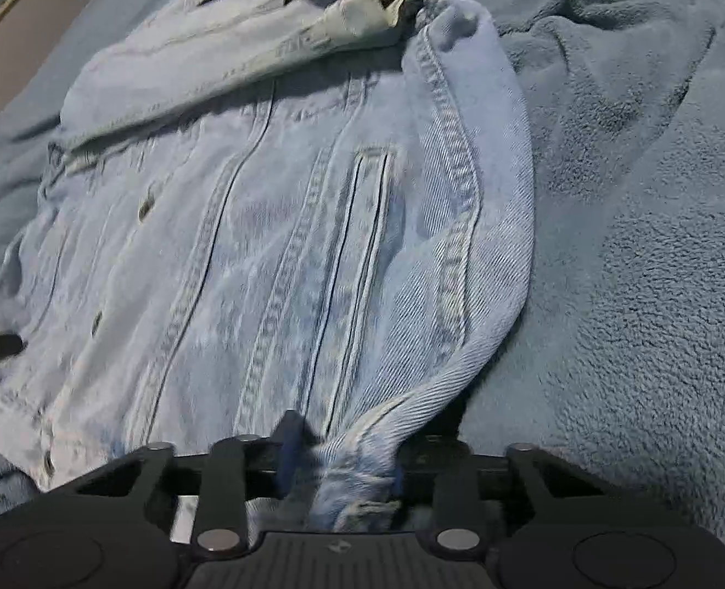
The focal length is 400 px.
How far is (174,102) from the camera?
0.355 m

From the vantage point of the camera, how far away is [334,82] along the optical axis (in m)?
0.281

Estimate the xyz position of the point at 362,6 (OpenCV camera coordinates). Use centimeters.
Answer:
(0.4, -21.6, 25.6)

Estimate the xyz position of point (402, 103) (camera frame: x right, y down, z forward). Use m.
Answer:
(0.026, -0.120, 0.242)

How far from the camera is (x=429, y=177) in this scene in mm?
205

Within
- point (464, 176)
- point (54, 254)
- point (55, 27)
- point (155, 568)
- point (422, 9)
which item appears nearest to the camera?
point (155, 568)

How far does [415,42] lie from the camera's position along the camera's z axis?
25.3 centimetres

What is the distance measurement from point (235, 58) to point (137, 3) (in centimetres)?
54.5

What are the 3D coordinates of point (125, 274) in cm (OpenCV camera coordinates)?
(-15.3, -1.6, 24.0)

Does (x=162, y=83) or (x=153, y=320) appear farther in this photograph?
(x=162, y=83)

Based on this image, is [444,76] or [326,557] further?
[444,76]

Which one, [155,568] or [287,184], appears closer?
[155,568]

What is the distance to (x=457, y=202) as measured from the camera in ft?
0.628

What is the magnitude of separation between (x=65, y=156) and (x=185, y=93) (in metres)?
0.208

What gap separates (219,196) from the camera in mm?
249

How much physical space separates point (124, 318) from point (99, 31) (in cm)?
82.4

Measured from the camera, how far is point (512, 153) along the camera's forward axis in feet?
0.626

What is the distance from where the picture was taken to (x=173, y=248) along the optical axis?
236 millimetres

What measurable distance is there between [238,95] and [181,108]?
70mm

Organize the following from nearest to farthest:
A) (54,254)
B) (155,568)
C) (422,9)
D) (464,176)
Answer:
(155,568) → (464,176) → (422,9) → (54,254)

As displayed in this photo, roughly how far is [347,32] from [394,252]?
0.191 meters

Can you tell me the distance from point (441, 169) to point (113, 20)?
2.835 feet

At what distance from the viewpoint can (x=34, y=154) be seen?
440 millimetres
